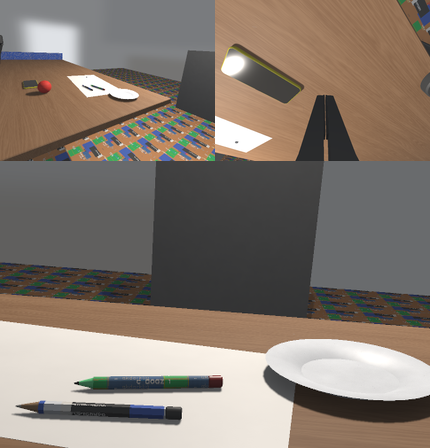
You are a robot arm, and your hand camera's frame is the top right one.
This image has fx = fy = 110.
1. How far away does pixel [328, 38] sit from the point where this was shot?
0.195m.
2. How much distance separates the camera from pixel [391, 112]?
0.324m.
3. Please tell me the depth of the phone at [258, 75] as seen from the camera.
0.238m.
